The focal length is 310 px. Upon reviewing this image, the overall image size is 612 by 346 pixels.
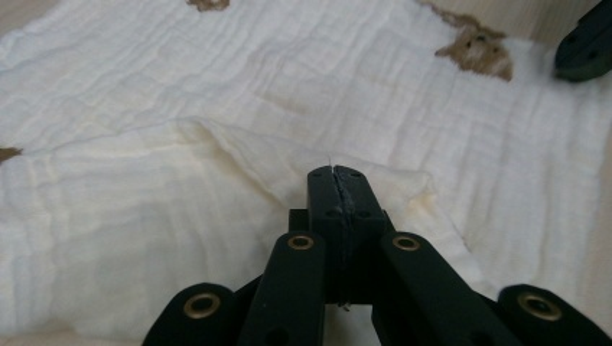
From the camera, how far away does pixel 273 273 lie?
0.203ft

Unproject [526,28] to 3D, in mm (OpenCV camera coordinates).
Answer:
(120, -80, 170)

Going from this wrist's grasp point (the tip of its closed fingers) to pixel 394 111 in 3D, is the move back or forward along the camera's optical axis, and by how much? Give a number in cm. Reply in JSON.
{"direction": "forward", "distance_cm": 3.1}

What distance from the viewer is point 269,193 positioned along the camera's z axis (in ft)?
0.41

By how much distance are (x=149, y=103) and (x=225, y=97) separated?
0.04 meters

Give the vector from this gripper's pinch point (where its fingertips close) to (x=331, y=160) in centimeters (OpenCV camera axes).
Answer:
(0.1, -1.3, 1.9)

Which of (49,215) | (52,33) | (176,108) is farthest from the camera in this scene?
(52,33)

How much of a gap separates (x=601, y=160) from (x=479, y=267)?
0.08 metres

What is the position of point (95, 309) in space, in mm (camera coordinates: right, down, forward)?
(-72, 46, 106)

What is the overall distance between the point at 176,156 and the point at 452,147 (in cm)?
11.9

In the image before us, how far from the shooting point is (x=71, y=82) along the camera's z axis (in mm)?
152

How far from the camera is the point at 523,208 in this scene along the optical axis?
0.402 feet

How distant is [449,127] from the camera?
14.0 centimetres

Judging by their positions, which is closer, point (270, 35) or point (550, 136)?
point (550, 136)

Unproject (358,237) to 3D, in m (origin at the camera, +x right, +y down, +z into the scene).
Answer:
(0.013, 0.016, 0.076)

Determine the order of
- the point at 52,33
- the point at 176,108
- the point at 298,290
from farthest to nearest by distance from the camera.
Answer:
the point at 52,33
the point at 176,108
the point at 298,290

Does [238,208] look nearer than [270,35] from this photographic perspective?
Yes

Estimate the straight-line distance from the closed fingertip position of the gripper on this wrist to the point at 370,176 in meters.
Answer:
0.02

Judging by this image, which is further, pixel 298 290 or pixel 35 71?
pixel 35 71

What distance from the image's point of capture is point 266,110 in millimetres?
145

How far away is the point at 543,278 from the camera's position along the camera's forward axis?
11.1cm

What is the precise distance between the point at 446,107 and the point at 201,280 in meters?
0.13

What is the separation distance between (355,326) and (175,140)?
0.342 feet

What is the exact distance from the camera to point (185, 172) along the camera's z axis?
130 mm

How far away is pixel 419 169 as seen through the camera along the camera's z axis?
131 millimetres

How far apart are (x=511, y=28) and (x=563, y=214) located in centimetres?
10.8

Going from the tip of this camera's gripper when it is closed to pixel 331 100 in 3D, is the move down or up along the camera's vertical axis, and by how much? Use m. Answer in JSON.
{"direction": "up", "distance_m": 0.042}
